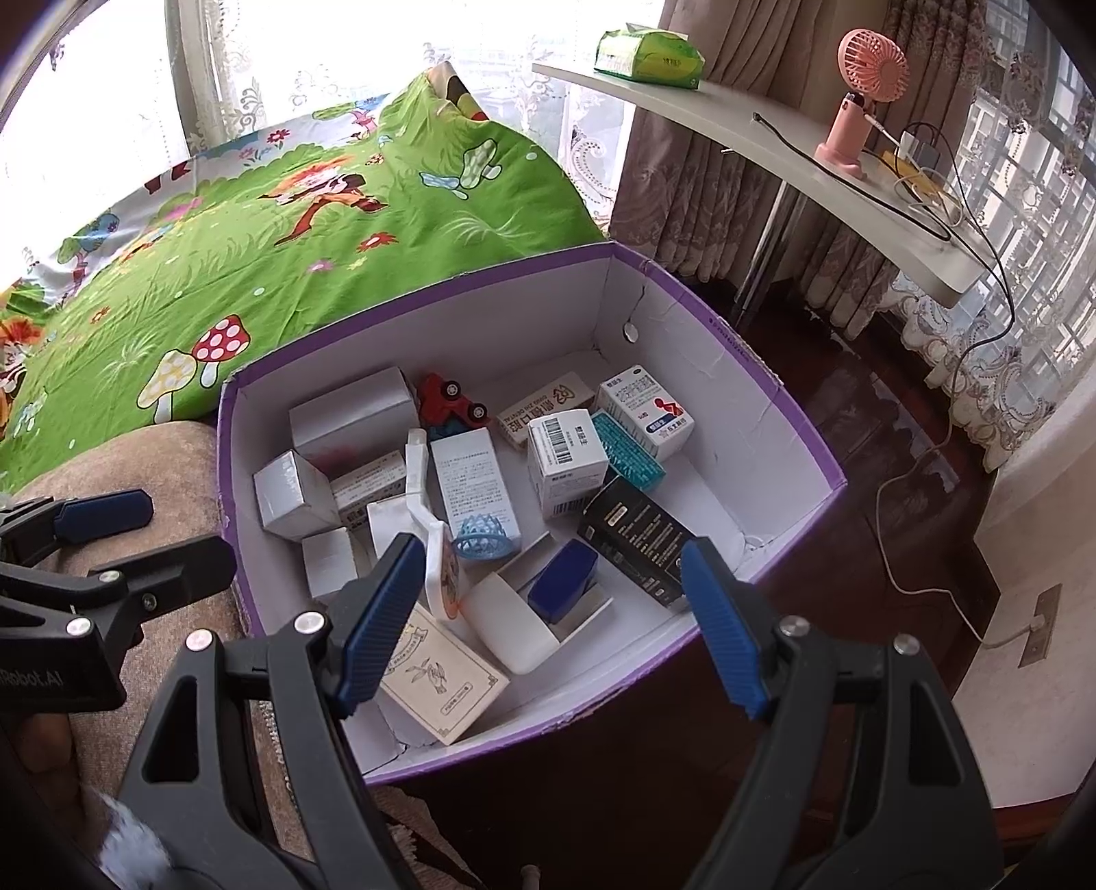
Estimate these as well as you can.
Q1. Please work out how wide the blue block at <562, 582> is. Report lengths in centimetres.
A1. 3.0 cm

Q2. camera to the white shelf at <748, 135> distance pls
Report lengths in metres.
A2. 0.304 m

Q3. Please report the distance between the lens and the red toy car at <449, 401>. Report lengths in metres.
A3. 0.292 m

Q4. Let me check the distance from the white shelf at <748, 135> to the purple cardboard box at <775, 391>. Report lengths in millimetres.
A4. 275 mm

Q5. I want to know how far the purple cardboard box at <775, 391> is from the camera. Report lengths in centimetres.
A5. 23.0 cm

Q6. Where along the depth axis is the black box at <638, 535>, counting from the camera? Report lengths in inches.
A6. 9.8 in

